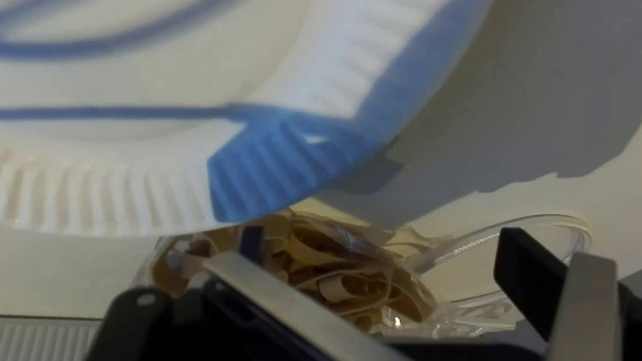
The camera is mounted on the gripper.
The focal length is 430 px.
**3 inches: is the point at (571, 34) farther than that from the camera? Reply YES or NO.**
YES.

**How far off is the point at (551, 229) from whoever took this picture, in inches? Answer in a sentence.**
It's roughly 9.9 inches from the lens.

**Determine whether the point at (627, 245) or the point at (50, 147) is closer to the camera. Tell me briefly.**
The point at (50, 147), it seems.

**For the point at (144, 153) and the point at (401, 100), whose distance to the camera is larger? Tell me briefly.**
The point at (144, 153), by depth.

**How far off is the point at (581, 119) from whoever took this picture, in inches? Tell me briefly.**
Roughly 7.0 inches.

